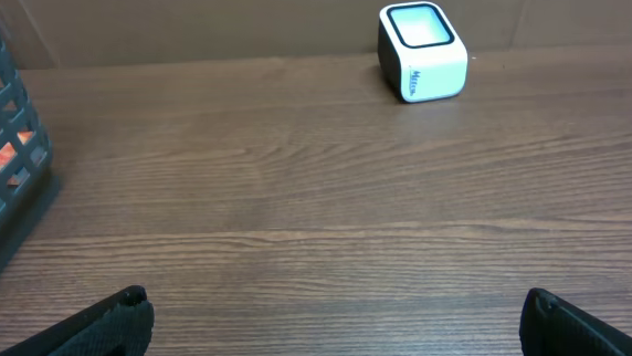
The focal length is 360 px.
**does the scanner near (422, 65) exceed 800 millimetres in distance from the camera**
nope

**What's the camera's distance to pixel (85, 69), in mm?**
607 millimetres

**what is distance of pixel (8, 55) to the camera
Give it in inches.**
11.5 inches

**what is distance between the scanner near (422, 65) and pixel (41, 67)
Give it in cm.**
62.9 centimetres

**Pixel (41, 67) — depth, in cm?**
62.0 centimetres

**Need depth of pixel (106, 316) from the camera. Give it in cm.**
7.8 centimetres

